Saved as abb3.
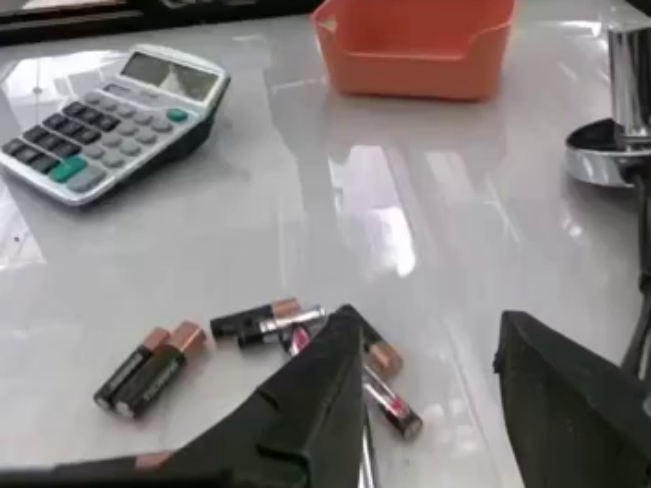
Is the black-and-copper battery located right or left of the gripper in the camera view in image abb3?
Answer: left
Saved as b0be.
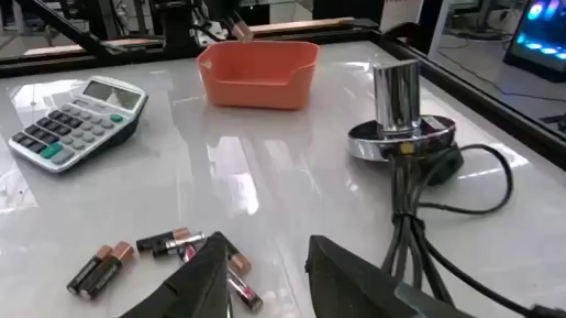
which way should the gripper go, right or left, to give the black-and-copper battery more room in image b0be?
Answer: right
